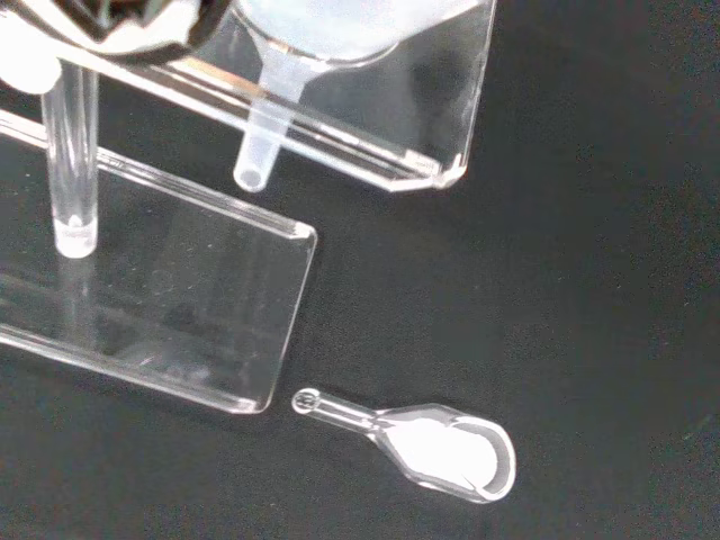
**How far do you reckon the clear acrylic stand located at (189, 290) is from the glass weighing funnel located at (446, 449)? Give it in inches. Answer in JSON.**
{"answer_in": 5.4}

